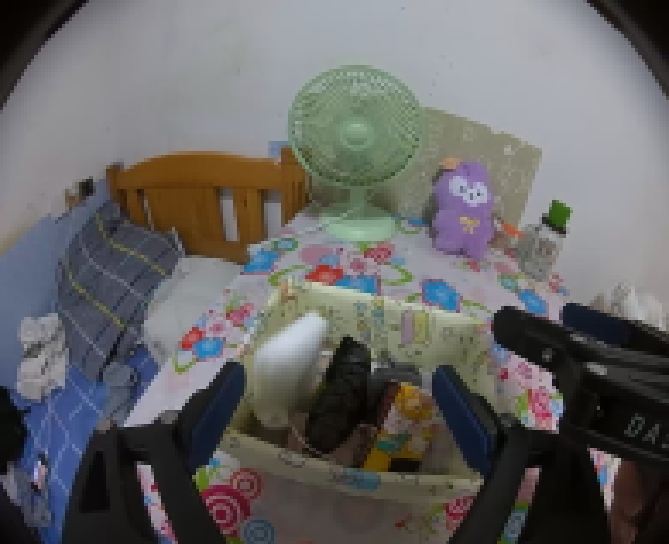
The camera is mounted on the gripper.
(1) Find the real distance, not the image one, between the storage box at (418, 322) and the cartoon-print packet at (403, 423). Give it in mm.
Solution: About 92 millimeters.
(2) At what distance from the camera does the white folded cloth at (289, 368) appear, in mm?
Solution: Roughly 173 millimeters from the viewpoint.
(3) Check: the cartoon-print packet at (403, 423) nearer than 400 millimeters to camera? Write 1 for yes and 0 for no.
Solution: 1
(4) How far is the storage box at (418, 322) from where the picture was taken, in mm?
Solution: Roughly 222 millimeters from the viewpoint.
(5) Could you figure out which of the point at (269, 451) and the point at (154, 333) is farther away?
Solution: The point at (154, 333) is further.
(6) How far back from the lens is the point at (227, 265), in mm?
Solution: It's about 540 millimeters away.
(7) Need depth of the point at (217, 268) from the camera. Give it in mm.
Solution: Looks like 522 millimeters.
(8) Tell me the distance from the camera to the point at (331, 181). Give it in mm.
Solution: About 411 millimeters.
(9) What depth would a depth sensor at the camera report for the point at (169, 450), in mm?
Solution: It's about 51 millimeters away.
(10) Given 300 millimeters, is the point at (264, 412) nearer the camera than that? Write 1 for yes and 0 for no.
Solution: 1
